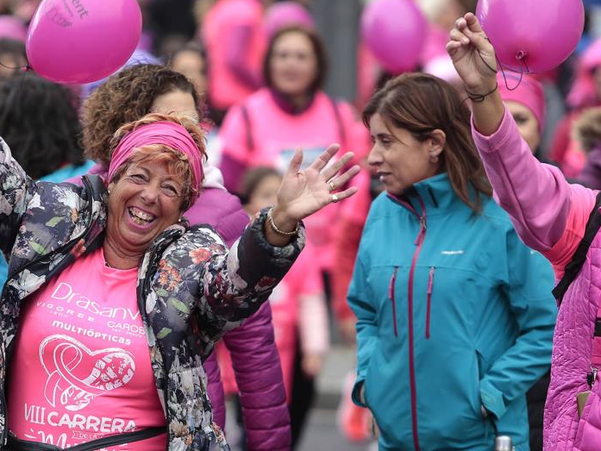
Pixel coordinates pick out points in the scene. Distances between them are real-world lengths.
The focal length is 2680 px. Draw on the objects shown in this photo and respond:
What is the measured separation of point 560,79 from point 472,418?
49.1 feet

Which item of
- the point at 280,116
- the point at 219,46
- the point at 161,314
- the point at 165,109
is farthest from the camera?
the point at 219,46

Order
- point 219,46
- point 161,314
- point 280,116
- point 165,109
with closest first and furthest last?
point 161,314 < point 165,109 < point 280,116 < point 219,46

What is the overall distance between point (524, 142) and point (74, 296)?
53.0 inches

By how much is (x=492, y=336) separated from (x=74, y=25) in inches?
79.1

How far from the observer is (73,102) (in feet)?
35.7

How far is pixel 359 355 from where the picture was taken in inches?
387

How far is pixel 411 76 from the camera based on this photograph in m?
9.74

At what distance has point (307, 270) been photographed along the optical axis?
13.8 meters

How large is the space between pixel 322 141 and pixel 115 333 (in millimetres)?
8449

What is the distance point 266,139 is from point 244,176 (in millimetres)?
1346

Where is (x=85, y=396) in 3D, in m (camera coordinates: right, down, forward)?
(-0.60, 0.48, 7.52)

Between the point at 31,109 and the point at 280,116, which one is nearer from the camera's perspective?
the point at 31,109

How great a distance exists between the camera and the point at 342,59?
2479 centimetres

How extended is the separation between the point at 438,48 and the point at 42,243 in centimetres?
1459

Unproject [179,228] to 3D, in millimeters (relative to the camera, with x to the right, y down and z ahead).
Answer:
(-349, 10, 7741)

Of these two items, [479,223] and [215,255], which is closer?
[215,255]

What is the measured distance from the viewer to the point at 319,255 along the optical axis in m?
15.9

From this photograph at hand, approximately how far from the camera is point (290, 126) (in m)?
15.9

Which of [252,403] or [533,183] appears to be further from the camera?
[252,403]

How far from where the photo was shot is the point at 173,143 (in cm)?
781

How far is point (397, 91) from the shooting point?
9.63 m

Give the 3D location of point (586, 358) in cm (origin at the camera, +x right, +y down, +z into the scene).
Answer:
(82, 38, 766)
